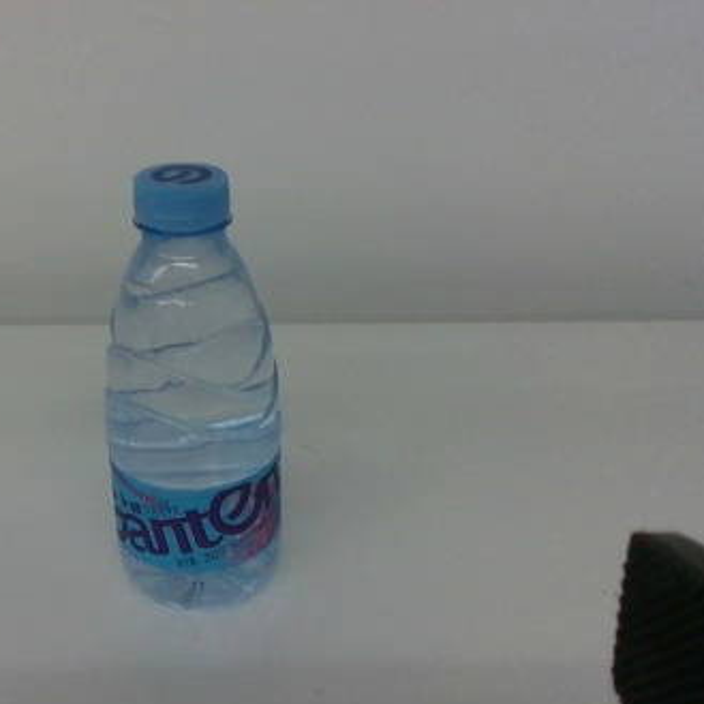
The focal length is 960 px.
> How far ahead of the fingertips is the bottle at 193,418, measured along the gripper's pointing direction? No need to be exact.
19 cm
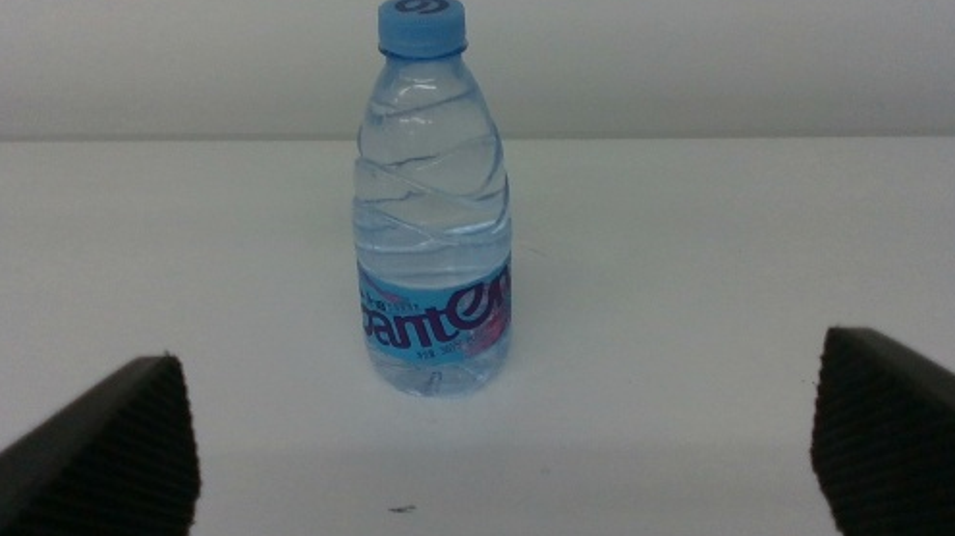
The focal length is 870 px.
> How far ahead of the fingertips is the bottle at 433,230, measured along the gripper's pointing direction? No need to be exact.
19 cm
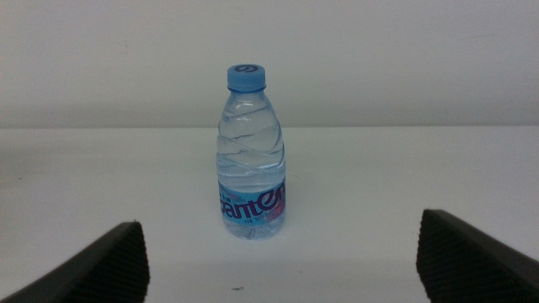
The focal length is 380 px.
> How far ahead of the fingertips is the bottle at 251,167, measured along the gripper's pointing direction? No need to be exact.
19 cm
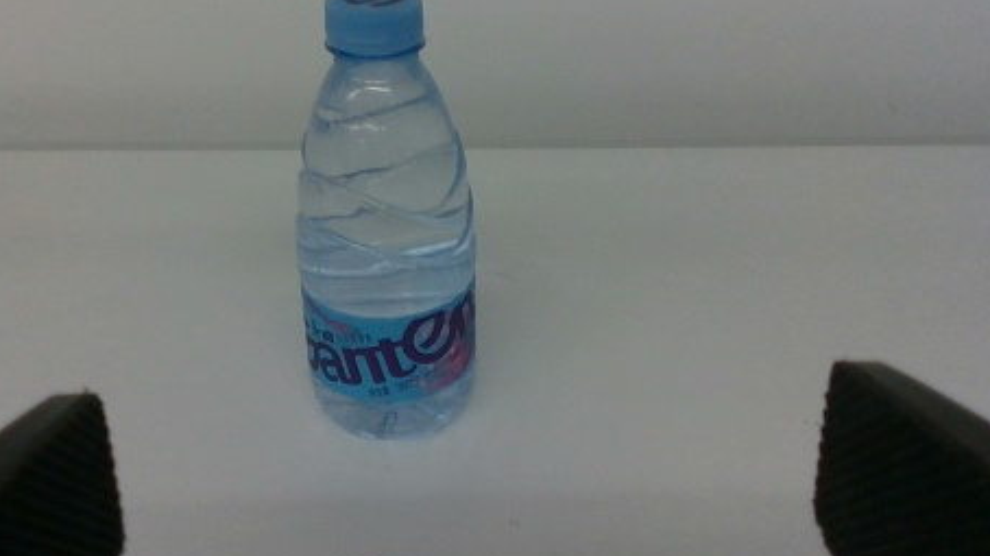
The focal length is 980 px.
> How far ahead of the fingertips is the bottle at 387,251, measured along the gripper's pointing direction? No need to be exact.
19 cm
